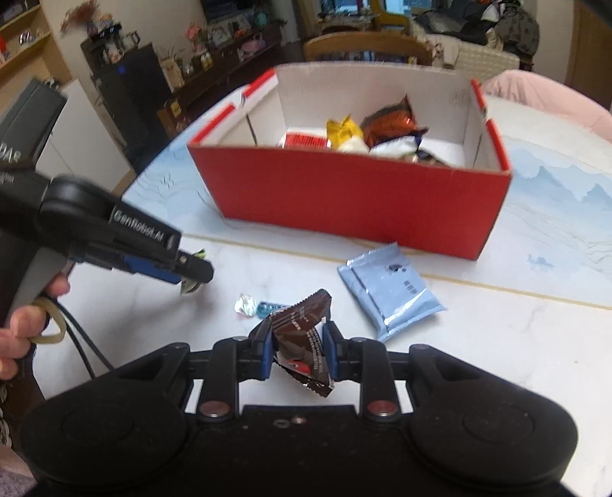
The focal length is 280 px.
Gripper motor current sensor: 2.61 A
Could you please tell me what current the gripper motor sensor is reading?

The gripper motor current sensor is reading 2.61 A.

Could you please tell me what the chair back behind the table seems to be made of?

It looks like wood.

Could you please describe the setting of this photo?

It appears to be a room in a home, with furniture and shelves in the background.

Let me know the depth of the spot at pixel (304, 281).

about 26.3 cm

Can you estimate how far the spot at pixel (471, 264) is from the dark brown snack wrapper at (302, 340)?

about 19.8 cm

am i right that the dark brown snack wrapper at (302, 340) is further from camera than the pale blue packet at (390, 291)
(Y/N)

N

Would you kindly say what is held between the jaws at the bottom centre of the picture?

A dark brown wrapped snack.

Which is closest to the camera between the red cardboard box at (344, 195) and the spot at pixel (164, 163)?

the red cardboard box at (344, 195)

